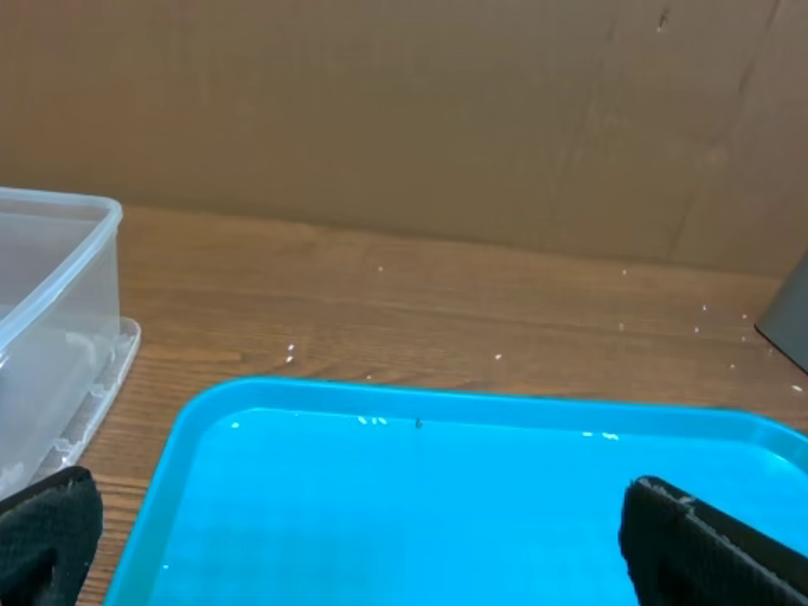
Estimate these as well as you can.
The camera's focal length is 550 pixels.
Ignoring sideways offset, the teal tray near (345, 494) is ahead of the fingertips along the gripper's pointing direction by 15.1 cm.
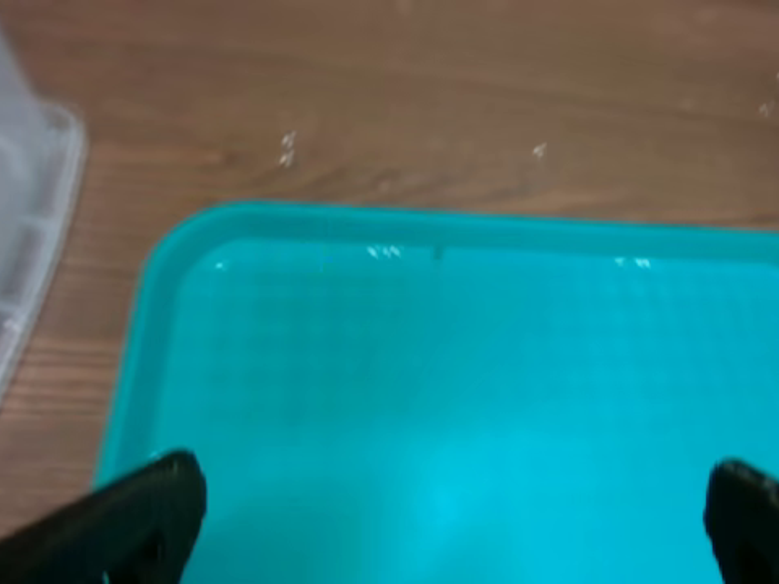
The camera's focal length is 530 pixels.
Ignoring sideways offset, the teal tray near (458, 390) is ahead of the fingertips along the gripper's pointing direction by 14.7 cm.
